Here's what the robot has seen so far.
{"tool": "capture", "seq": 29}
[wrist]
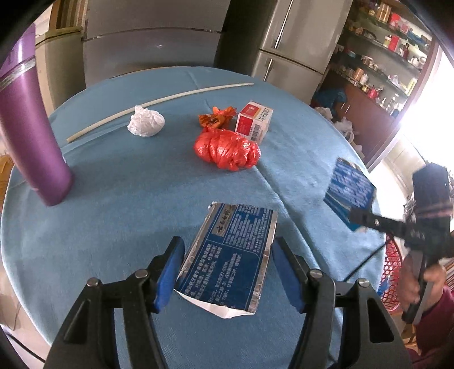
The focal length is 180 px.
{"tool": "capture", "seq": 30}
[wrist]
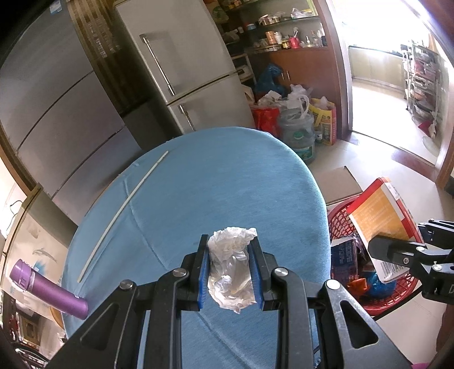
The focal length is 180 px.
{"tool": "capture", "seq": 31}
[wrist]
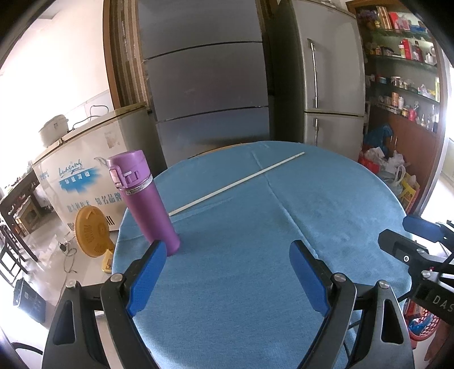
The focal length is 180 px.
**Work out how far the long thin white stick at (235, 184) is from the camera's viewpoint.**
522 mm

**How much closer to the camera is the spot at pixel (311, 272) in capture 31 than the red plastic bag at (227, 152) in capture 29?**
119 mm

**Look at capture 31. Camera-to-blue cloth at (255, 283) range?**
266 mm

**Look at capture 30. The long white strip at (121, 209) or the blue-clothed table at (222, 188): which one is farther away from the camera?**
The long white strip

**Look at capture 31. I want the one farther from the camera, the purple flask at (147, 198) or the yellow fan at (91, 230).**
The yellow fan

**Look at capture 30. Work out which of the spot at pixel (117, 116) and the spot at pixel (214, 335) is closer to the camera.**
The spot at pixel (214, 335)

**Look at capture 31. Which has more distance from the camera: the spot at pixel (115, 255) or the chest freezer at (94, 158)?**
The chest freezer at (94, 158)

